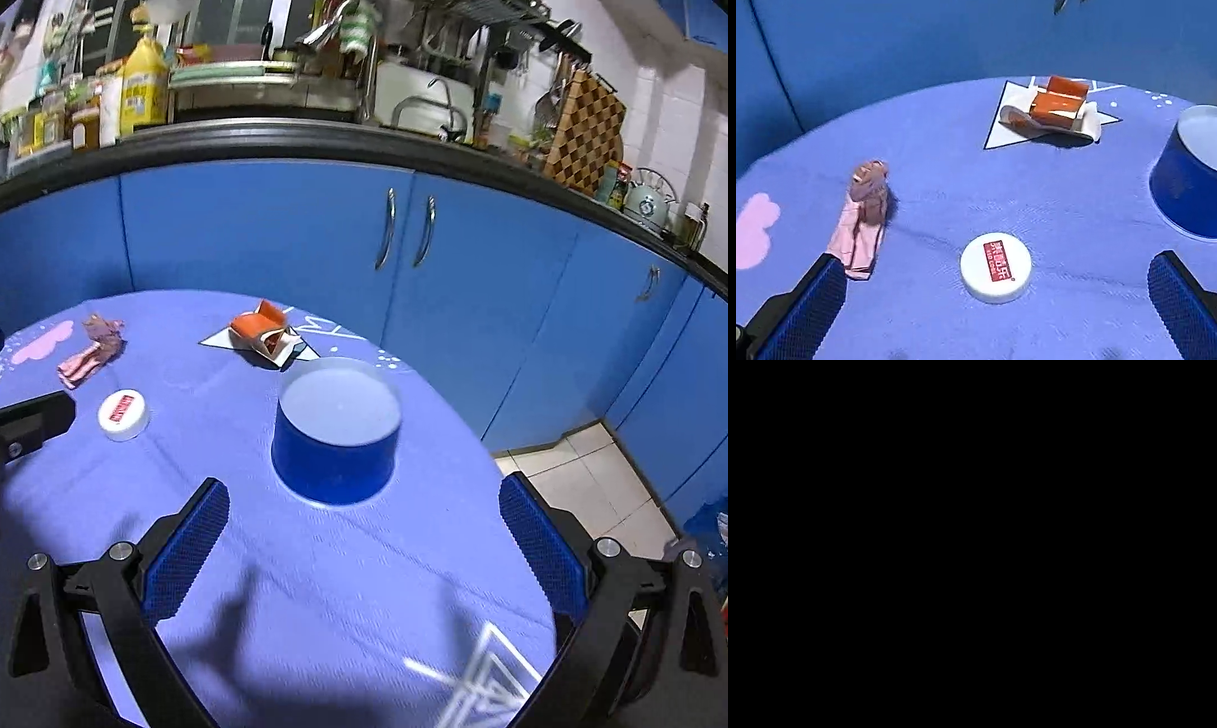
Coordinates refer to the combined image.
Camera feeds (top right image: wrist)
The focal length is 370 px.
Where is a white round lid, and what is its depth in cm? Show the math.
Pixel: (996, 267)
Opposite edges: (961, 271), (1031, 264)
Apparent span = sqrt((1031 - 961)^2 + (271 - 264)^2) = 70 px
Real span ≈ 3.8 cm
Depth = focal length * real span / apparent span = 370 * 3.8 / 70 = 20.1 cm
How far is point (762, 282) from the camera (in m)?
0.193
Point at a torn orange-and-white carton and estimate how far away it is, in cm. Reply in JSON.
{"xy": [1058, 112], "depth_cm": 25.6}
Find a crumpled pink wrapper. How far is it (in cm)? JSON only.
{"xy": [866, 217], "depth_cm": 22.4}
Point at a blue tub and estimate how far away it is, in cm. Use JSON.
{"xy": [1207, 181], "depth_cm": 18.7}
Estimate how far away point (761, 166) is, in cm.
26.9
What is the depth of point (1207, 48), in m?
0.849
